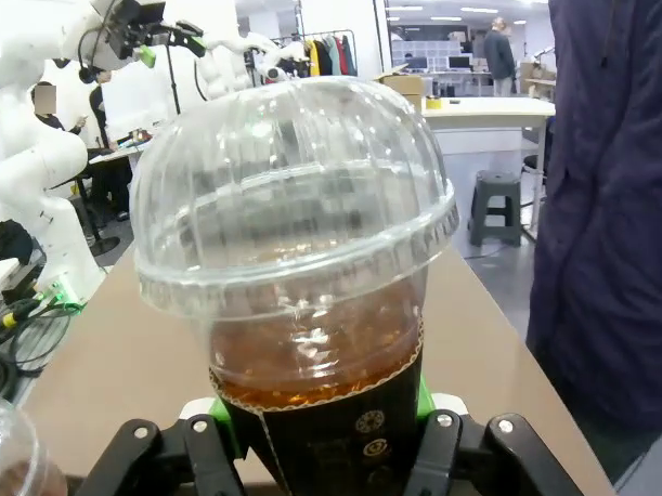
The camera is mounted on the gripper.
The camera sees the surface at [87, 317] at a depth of 51 centimeters.
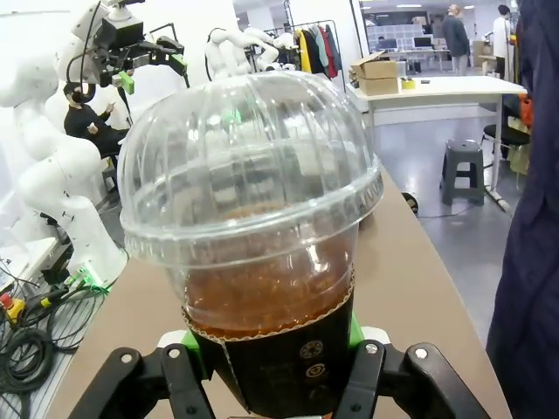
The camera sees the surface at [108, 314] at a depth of 49 centimeters.
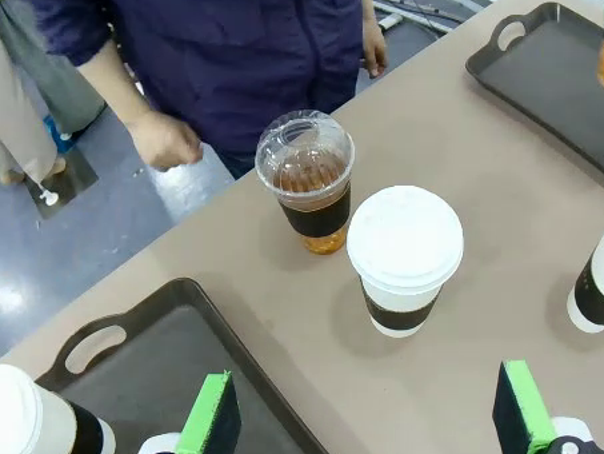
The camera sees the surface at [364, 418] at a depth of 45 centimeters.
